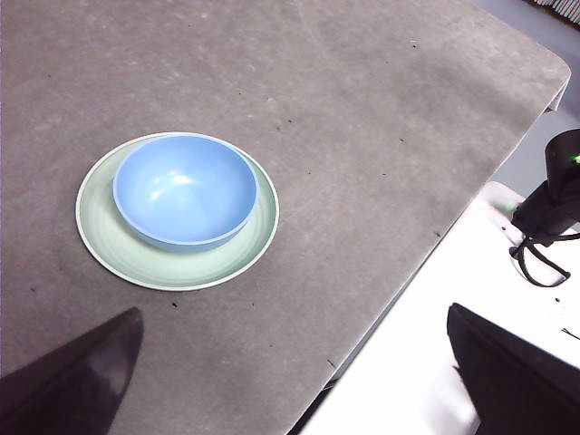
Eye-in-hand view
Keeping the camera still, which direction would the blue bowl at <186, 188> have to move to be centred left-to-right in the image? Select left or right.
A. right
B. left
A
is the green plate at <140, 263> sitting to the left of the fingers?
A. No
B. Yes
B
Taking the green plate at <140, 263> as the starting point, is the blue bowl at <186, 188> up or down in the frame?
A. up
B. down
A
Will the fingertips go beyond the green plate at <140, 263> if the gripper is pushed forward 50 centimeters?
A. Yes
B. No
A
